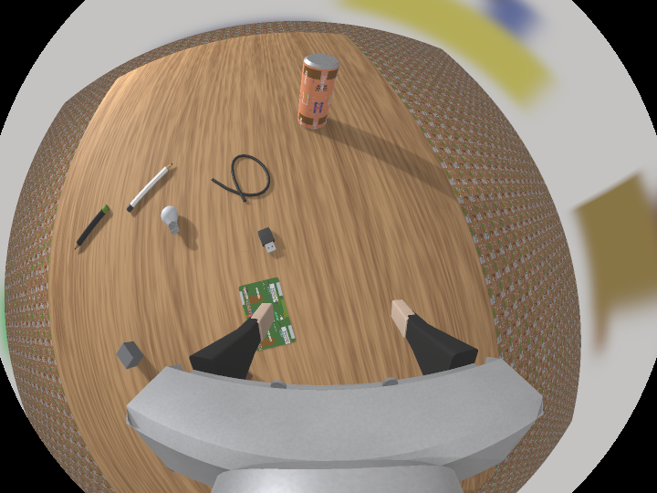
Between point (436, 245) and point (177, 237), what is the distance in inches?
15.82

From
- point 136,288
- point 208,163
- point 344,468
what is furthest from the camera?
point 208,163

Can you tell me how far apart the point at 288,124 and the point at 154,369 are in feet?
1.495

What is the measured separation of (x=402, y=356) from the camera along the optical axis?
0.875 ft

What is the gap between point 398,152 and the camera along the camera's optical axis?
1.208ft

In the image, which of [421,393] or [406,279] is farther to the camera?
[406,279]

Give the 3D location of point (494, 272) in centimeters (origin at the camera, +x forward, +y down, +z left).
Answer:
(148.4, 22.6, -144.2)

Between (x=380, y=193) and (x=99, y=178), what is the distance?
0.569 metres

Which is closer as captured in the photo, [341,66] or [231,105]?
[231,105]

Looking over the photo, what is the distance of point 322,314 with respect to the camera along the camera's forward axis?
267 millimetres

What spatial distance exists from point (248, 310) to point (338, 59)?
656mm

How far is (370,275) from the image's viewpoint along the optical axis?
0.958 feet

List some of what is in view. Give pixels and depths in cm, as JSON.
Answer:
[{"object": "block", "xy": [130, 354], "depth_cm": 17.5}, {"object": "bulb", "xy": [171, 218], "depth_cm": 24.3}, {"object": "plug", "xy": [266, 239], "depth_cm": 27.3}, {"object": "marker", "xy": [91, 225], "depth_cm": 21.8}, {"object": "can", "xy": [317, 89], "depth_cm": 26.1}, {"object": "card", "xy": [275, 296], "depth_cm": 26.2}]

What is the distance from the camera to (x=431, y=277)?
0.307m

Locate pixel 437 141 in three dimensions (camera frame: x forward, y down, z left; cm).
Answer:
(178.7, -104.1, -108.7)

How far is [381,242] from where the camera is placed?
0.309 m

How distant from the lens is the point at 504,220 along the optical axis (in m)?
1.689

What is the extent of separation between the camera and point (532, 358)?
4.377ft
